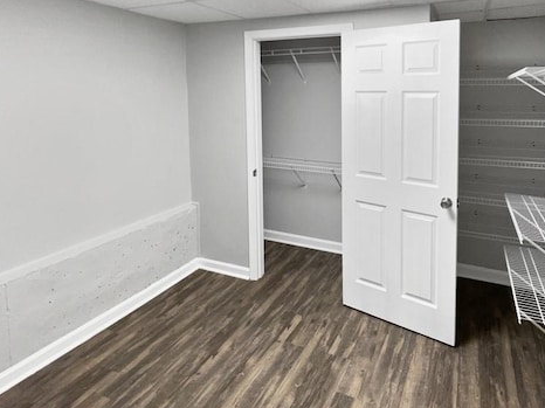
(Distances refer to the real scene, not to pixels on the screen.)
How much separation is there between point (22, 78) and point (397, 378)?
261cm

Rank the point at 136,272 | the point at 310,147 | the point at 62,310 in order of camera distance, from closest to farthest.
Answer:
the point at 62,310
the point at 136,272
the point at 310,147

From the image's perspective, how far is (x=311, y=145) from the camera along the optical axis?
483 cm

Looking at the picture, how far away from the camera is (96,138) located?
10.8ft

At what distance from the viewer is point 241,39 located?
3849mm

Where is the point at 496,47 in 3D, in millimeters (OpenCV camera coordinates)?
(1700, -1189, 3631)

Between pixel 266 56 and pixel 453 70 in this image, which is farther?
pixel 266 56

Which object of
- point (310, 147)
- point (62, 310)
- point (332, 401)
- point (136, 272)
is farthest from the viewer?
point (310, 147)

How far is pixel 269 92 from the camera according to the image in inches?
196

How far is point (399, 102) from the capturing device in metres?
2.99

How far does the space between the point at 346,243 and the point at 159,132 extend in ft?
5.51

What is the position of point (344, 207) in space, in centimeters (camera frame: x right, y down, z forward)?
(51, 3, 343)

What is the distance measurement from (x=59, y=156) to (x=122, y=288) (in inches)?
40.5

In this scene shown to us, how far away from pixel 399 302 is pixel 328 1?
196 cm

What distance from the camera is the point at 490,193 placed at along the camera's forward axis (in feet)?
12.5

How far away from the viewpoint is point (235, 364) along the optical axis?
2830mm

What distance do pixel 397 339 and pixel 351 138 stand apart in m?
1.36

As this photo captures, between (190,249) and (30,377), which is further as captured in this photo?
(190,249)

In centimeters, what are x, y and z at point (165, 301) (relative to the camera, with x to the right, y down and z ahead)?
(-81, 74, 375)

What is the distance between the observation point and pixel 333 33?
340 centimetres

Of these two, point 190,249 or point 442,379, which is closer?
point 442,379

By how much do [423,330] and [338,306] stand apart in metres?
0.71

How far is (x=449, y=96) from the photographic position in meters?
2.76
